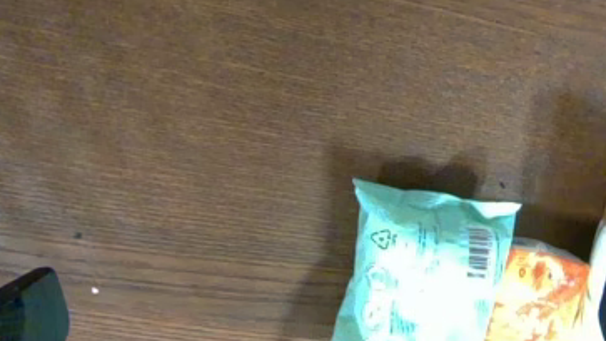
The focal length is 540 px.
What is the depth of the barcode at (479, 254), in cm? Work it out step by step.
Physical size ≈ 2.3 cm
Opposite edges: (479, 228), (479, 278)
Apparent size = 278 - 228 = 50 px
Depth = focal length · physical size / apparent size = 540 · 2.3 / 50 = 24.8 cm
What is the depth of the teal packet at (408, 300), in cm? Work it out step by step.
Physical size ≈ 6.8 cm
Opposite edges: (348, 289), (490, 316)
Apparent size = √((490 - 348)² + (316 - 289)²) = 145 px
Depth = focal length · physical size / apparent size = 540 · 6.8 / 145 = 25.3 cm
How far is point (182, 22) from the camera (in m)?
0.258
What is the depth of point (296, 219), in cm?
27.4
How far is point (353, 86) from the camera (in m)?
0.271
